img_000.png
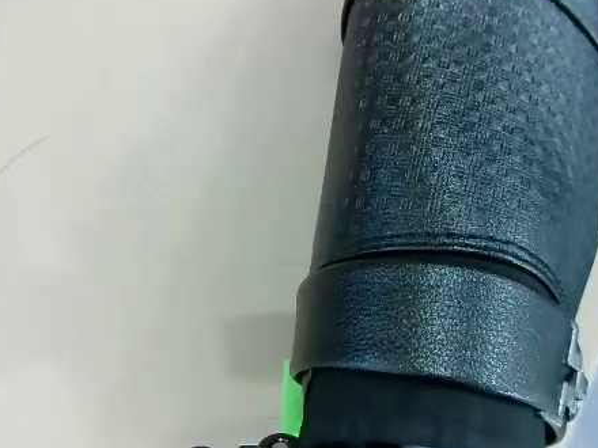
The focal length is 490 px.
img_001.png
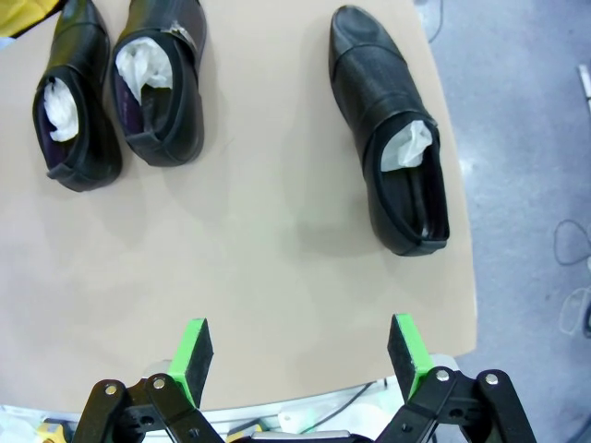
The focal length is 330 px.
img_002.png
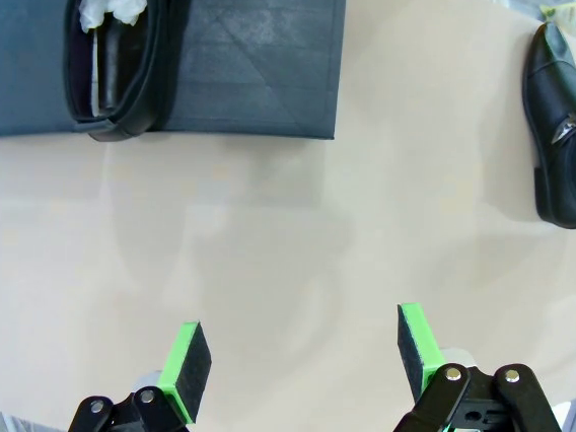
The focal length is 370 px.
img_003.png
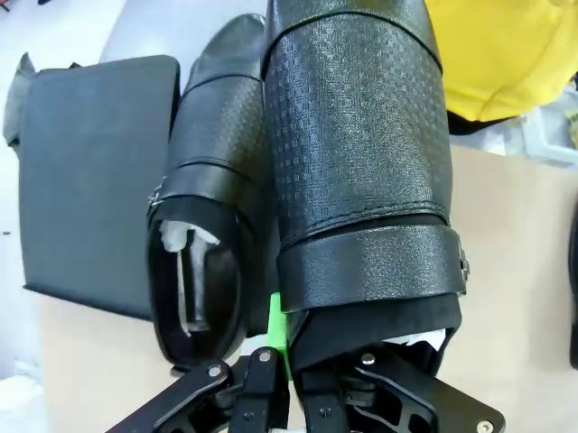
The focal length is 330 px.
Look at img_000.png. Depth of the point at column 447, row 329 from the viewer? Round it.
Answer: Looks like 8 centimetres.
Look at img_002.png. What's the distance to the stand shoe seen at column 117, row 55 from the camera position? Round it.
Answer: Estimated at 24 centimetres.
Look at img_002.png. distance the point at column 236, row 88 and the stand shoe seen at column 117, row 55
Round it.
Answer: I get 10 centimetres.
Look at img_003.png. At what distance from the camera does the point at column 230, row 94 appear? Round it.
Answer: Roughly 21 centimetres from the viewpoint.
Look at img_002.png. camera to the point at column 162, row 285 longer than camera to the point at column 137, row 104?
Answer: yes
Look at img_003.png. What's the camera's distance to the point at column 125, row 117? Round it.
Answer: Somewhere near 27 centimetres.
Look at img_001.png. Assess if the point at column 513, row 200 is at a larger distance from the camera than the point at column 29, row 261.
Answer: yes
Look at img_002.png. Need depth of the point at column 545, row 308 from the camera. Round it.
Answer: Roughly 42 centimetres from the viewpoint.
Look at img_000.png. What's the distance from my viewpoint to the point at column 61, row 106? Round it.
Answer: 16 centimetres from the camera.
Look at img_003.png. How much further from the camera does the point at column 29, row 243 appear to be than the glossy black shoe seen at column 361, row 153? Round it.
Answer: Estimated 20 centimetres.
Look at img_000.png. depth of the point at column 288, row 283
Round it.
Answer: Roughly 18 centimetres.
